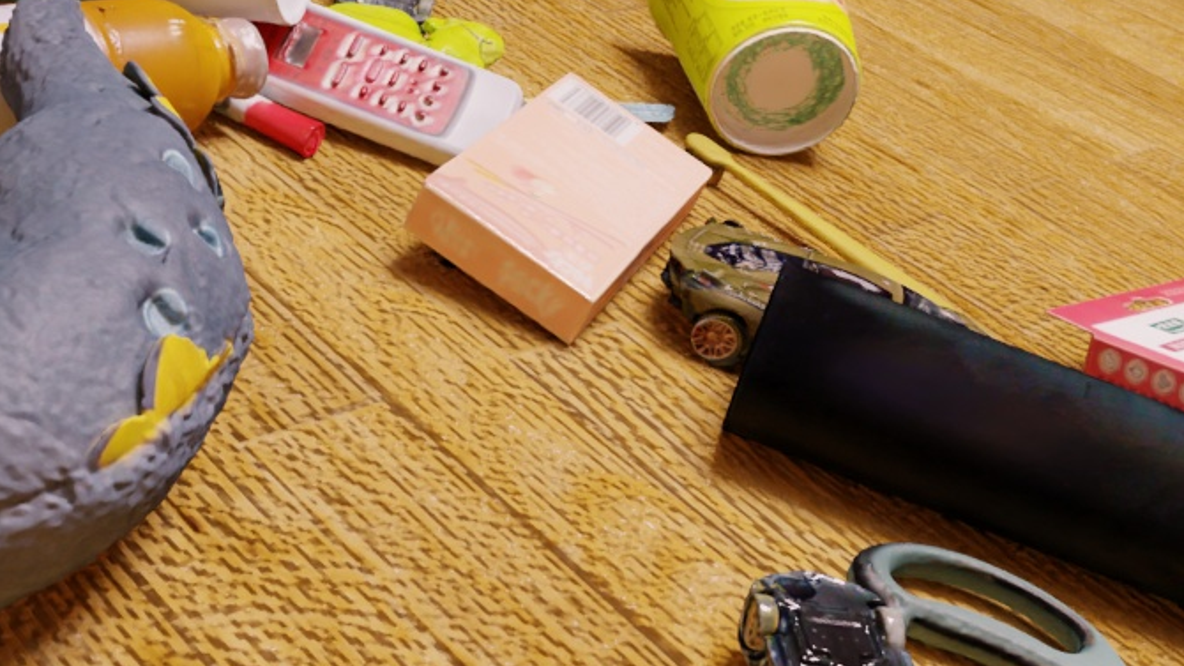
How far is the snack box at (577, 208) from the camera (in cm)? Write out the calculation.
Edges: (458, 153), (632, 276)
Actual span parallel to the image plane ≈ 9.2 cm
Apparent span = sqrt((632 - 458)^2 + (276 - 153)^2) = 213 px
Focal length ≈ 1620 px
Depth = focal length * actual span / apparent span = 1620 * 9.2 / 213 = 70.0 cm
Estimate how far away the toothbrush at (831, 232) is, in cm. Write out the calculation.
Edges: (687, 136), (937, 307)
Actual span parallel to the image plane ≈ 14.0 cm
Apparent span = sqrt((937 - 687)^2 + (307 - 136)^2) = 303 px
Depth = focal length * actual span / apparent span = 1620 * 14.0 / 303 = 74.9 cm
